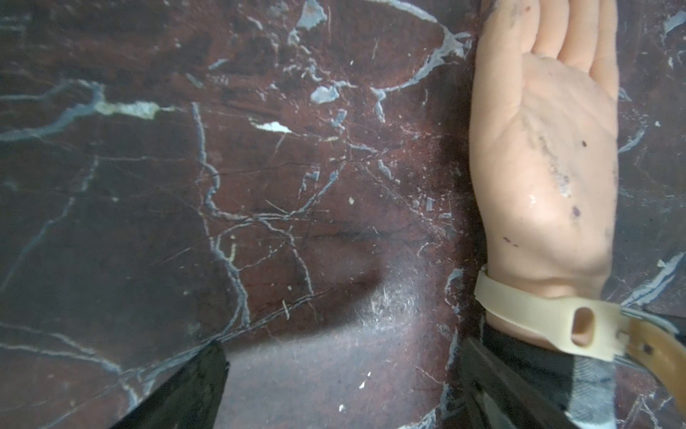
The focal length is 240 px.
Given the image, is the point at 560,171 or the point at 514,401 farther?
the point at 560,171

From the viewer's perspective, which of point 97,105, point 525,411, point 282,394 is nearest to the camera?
point 525,411

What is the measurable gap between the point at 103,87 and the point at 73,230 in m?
0.05

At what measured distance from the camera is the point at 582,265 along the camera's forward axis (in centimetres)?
9.7

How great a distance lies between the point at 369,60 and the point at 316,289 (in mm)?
107

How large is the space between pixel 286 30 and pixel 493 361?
0.14 meters

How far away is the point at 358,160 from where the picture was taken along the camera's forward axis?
11.8 cm

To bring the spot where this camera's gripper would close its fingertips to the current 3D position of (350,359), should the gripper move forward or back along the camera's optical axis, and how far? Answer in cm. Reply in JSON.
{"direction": "forward", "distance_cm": 3.2}

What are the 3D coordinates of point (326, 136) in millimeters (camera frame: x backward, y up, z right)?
(-113, 34, -7)

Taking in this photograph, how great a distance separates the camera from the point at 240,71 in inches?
4.00

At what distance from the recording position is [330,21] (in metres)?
0.11

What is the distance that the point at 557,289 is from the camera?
0.326ft

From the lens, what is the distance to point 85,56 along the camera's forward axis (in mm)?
88

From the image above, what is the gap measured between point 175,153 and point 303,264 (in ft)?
0.23

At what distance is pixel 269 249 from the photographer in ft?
0.37

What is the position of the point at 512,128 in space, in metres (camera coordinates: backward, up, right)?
(-0.094, 0.031, 0.067)

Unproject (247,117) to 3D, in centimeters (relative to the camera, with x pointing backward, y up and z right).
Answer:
(-10.4, 3.9, -4.0)

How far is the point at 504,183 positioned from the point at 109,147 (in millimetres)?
156

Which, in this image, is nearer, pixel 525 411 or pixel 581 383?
pixel 525 411

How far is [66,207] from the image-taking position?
0.09m

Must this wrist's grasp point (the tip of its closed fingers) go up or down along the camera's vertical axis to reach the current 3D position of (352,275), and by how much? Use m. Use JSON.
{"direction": "up", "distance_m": 0.021}

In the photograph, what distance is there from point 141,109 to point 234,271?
0.07 meters

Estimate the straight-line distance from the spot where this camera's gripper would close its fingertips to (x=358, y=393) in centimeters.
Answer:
5.4

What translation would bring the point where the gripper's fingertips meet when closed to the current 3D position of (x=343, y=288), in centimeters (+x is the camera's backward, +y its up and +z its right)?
(-2.7, 1.5, 0.1)

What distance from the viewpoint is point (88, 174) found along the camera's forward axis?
0.09 metres

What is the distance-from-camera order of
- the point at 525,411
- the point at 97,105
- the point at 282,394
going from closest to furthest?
the point at 525,411
the point at 97,105
the point at 282,394
